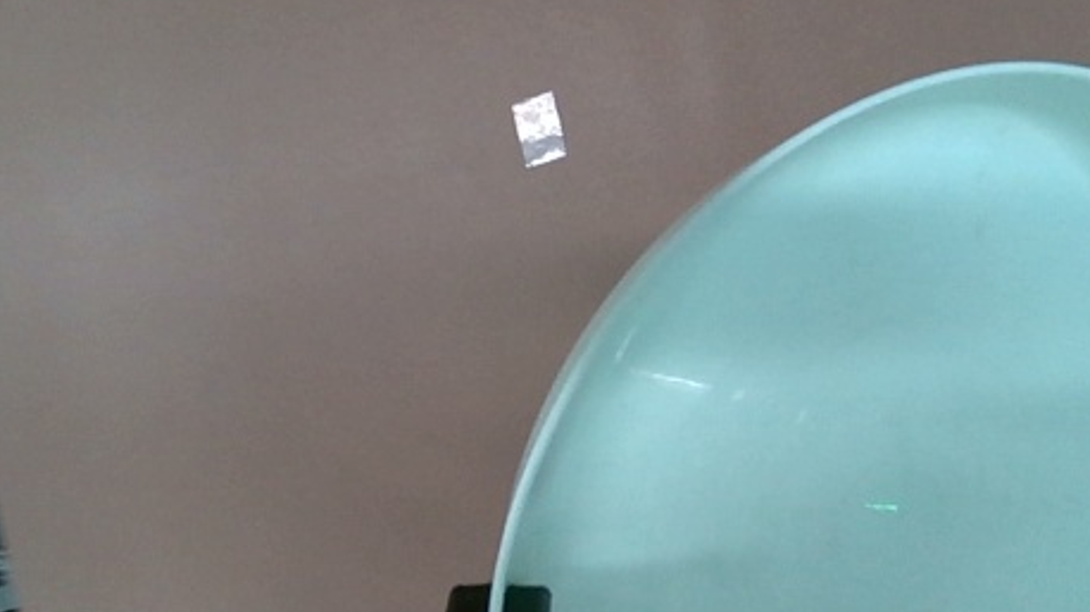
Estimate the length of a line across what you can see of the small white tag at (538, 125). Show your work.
Physical span: about 3.0 cm
Edge pixels: (531, 98), (548, 163)
Span in pixels = sqrt((548 - 531)^2 + (163 - 98)^2) = 67 px
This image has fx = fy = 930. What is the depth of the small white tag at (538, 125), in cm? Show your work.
Depth = focal length * physical span / span in pixels = 930 * 3.0 / 67 = 41.6 cm
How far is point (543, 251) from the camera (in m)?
0.428
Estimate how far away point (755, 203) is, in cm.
15.0
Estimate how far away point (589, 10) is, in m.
0.393
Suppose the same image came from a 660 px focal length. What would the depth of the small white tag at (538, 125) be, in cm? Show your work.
Depth = focal length * physical span / span in pixels = 660 * 3.0 / 67 = 29.6 cm
